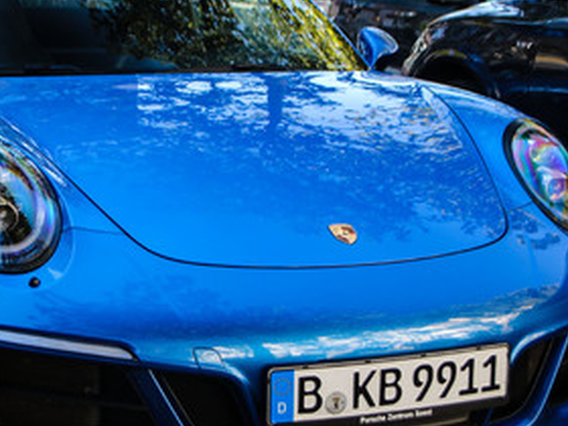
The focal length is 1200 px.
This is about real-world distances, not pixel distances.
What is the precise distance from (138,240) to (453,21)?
126 inches

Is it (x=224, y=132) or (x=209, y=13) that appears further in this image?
(x=209, y=13)

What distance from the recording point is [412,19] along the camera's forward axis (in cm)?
1067

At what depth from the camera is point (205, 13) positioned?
12.8ft

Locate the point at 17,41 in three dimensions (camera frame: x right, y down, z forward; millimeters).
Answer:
(-804, -518, 3579)

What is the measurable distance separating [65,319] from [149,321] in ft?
0.55

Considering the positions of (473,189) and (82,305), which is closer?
(82,305)

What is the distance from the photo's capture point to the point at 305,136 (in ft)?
10.0

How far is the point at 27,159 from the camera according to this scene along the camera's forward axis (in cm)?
273

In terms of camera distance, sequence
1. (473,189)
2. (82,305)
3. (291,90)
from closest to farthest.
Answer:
(82,305), (473,189), (291,90)

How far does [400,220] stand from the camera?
8.96 ft

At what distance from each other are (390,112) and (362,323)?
3.37 ft

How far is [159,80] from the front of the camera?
3.44 meters

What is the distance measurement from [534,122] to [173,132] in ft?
3.33

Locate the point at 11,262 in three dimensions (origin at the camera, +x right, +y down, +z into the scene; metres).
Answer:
(-0.57, 0.10, 2.48)

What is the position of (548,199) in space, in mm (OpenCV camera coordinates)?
(644, -32, 2990)

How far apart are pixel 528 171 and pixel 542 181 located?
0.04 metres

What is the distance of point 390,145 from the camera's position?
308 centimetres

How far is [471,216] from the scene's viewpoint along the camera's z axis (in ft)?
9.25

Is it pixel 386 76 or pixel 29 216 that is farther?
pixel 386 76

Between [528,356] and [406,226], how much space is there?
0.38 m

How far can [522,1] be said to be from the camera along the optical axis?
514 centimetres

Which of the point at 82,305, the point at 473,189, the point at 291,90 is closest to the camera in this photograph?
the point at 82,305
